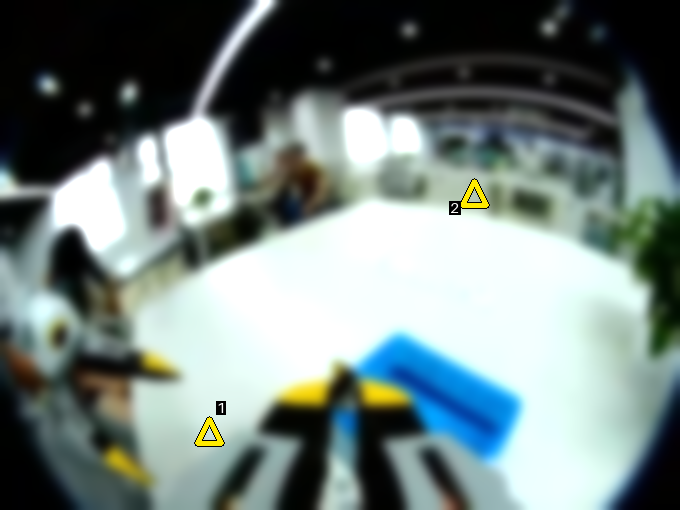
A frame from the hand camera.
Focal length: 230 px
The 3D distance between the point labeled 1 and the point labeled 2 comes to 262 cm.
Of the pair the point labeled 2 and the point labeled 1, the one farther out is the point labeled 2.
